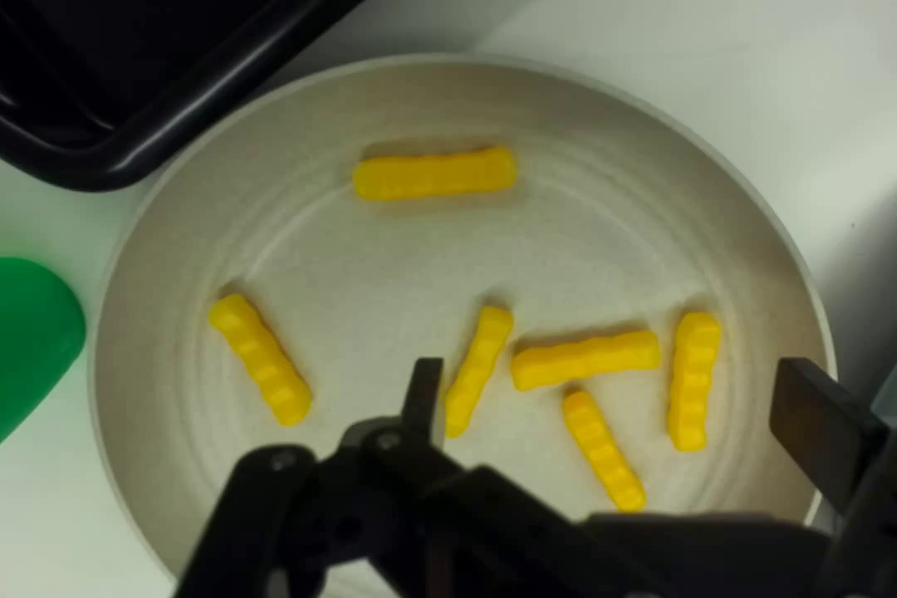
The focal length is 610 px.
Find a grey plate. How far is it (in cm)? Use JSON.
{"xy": [394, 258], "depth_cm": 22.2}
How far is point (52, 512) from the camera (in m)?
0.272
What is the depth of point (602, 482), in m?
0.238
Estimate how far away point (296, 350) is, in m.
0.236
